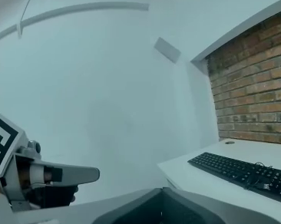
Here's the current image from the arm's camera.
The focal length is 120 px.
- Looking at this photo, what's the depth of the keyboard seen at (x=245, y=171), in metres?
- 0.242 metres
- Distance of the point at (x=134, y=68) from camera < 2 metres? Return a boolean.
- True
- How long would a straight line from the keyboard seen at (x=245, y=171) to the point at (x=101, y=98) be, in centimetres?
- 90.2 centimetres
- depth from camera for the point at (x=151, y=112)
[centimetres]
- 88.4 centimetres
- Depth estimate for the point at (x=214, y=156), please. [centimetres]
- 42.4 centimetres
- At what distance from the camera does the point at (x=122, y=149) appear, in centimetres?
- 81.7 centimetres
